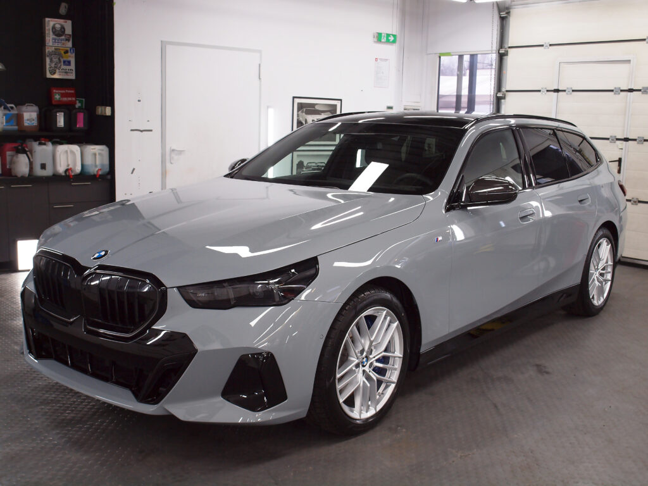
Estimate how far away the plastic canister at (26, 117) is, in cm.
681.1
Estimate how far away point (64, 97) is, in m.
7.061
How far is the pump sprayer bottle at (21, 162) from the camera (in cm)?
675.8
